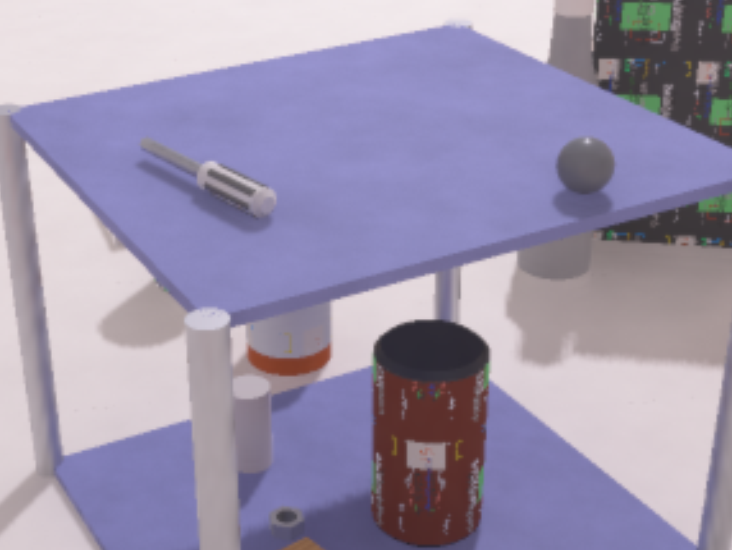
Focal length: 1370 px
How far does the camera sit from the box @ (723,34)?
That's 109.8 cm.
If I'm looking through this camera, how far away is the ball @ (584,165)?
The ball @ (584,165) sits about 65.0 cm away.
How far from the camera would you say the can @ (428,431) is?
76.8 cm, roughly.
